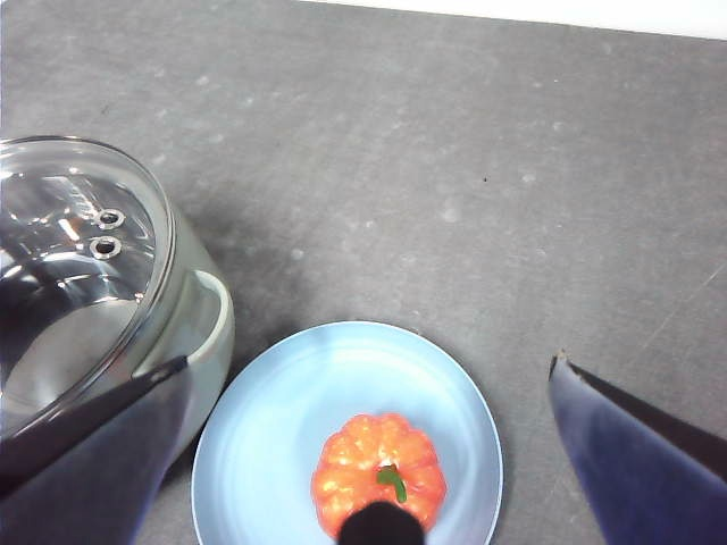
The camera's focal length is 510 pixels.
**Sideways move to line up with the blue plate at (334, 371), please.
[a] left by 1 in
[b] right by 1 in**
a

**How far should the end effector advance along its axis to be level with the blue plate at (334, 371)?
[a] 9 in
[b] 12 in
[c] 25 in
[d] 17 in**
a

